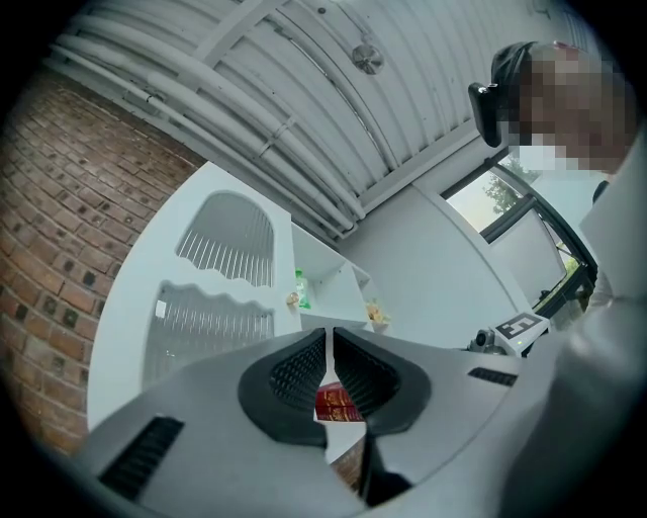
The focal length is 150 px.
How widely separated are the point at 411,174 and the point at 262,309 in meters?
1.696

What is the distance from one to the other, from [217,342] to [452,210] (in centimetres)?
156.2

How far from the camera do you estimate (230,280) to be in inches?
8.94

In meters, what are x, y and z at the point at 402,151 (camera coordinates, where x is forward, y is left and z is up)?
(1.298, -0.815, 1.082)

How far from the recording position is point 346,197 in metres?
1.181

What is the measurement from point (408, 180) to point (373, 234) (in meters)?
0.671

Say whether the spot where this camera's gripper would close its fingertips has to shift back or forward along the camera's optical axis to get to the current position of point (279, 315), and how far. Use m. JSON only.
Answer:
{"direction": "forward", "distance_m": 0.156}

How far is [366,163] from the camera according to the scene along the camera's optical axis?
138.1 cm

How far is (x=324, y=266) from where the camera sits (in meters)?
0.760

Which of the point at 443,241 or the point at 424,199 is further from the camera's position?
the point at 424,199

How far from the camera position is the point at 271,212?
1.403 feet

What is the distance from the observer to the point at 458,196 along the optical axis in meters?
1.342

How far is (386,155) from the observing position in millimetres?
1325

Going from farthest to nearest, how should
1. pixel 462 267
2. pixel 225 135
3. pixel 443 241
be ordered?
pixel 443 241 > pixel 462 267 > pixel 225 135

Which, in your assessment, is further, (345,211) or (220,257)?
(345,211)

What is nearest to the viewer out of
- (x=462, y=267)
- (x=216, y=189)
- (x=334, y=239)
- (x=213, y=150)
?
(x=216, y=189)

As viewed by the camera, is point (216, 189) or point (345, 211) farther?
point (345, 211)

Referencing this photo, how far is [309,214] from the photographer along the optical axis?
4.491 feet

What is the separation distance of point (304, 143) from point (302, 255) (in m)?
1.080

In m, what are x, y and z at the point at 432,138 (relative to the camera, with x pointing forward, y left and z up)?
(1.176, -1.144, 1.247)

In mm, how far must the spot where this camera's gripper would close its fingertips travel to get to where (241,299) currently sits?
183

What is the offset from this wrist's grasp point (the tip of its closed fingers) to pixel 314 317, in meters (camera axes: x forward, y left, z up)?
(0.275, 0.031, -0.108)

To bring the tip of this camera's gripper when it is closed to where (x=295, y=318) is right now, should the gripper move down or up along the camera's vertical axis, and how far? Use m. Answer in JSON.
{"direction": "down", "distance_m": 0.072}

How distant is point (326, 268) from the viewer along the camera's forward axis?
0.775 metres

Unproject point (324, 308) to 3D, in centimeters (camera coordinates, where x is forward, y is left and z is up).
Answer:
(74.7, -0.1, -26.3)

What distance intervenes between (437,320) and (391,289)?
1.332ft

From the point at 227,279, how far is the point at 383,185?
1.663m
